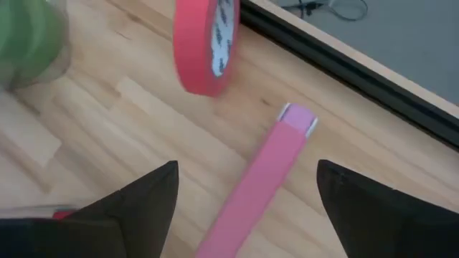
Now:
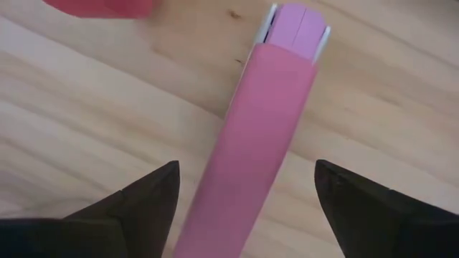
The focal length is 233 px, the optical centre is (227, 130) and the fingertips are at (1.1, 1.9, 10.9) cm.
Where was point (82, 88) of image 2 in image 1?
[163, 126]
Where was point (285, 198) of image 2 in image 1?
[280, 225]
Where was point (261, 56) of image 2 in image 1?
[277, 127]
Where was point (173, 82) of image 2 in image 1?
[221, 132]
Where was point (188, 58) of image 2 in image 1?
[233, 121]
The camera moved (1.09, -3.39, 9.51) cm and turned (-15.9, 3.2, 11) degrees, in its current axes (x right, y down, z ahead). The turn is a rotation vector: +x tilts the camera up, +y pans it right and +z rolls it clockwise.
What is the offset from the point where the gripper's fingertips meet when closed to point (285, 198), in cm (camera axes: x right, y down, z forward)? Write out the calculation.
Match in image 1: (280, 225)
Lens distortion: small
Corrected for the turn = (280, 225) rotated by (15.9, -3.2, -11) degrees = (273, 146)
Shift in y = 146 - 198 = -52 px
Pixels from centre = 146 - 130 = 16 px
Depth = (focal length * move down - pixels from centre * move ahead) / shift = (233 * (-3.39) - 16 * 9.51) / (-52) = (-789.87 - 152.16) / (-52) = -942.03 / (-52) = 18.1 cm
Right of the camera = (x - centre x) * depth / focal length = (285 - 227) * 18.1 / 233 = 4.5 cm
Down from the camera = (y - centre y) * depth / focal length = (198 - 130) * 18.1 / 233 = 5.3 cm
Offset = (right, down, depth) - fingertips = (4.5, 5.3, 18.1) - (1.1, 1.9, 10.9) = (3.4, 3.4, 7.2) cm
Would closing now pinch that exact spot? no
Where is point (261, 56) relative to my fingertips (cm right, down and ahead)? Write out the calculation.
Match in image 1: (277, 127)
Lens distortion: small
Corrected for the turn = (277, 127) rotated by (15.9, -3.2, -11) degrees = (258, 52)
Shift in y = 52 - 56 = -4 px, too small to triangulate
Estimated depth: about 11.1 cm
Right of the camera = (x - centre x) * depth / focal length = (261 - 227) * 11.1 / 233 = 1.6 cm
Down from the camera = (y - centre y) * depth / focal length = (56 - 130) * 11.1 / 233 = -3.5 cm
Offset = (right, down, depth) - fingertips = (1.6, -3.5, 11.1) - (1.1, 1.9, 10.9) = (0.5, -5.4, 0.2) cm
Would closing now pinch that exact spot? no
